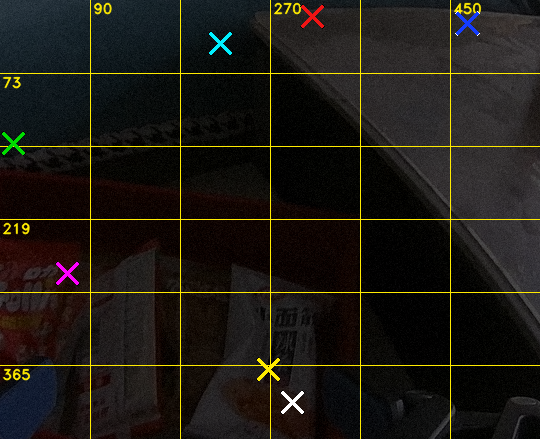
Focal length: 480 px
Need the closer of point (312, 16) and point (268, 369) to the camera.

Looks like point (268, 369).

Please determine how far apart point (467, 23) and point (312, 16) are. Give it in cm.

Roughly 16.0cm.

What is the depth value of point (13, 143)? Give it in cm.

About 31.4cm.

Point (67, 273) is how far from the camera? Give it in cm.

25.6cm from the camera.

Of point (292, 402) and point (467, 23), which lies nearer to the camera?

Looks like point (292, 402).

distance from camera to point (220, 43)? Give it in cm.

About 35.2cm from the camera.

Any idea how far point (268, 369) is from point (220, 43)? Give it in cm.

approx 24.3cm

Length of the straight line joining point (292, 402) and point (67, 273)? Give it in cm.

They're about 14.5cm apart.

